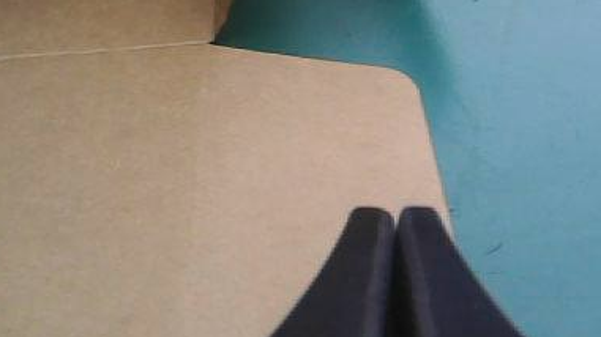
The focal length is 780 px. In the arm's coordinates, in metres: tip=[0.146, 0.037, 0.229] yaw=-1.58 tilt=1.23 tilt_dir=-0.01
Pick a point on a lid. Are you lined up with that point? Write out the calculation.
Lid: at (119, 219)
Spot straight below the gripper: below the image
Gap right in the image ≈ -0.104 m
Gap up in the image ≈ 0.118 m
Image right, in the arm's axes = (cos(yaw), sin(yaw)) = (cos(-1.58), sin(-1.58)) = (-0.009, -1.000)
Image up, in the arm's axes = (-sin(yaw), cos(yaw)) = (1.000, -0.009)
Move = gap right × image right + gap up × image up = -0.104 × (-0.009, -1.000) + 0.118 × (1.000, -0.009) = (0.119, 0.103) m
New position = tip + move = (0.146, 0.037) + (0.119, 0.103) = (0.265, 0.140) m
Length of the move = √(0.119² + 0.103²) = 0.157 m
Lined up (within 0.02 m)? 0.157 ≥ 0.02, so no
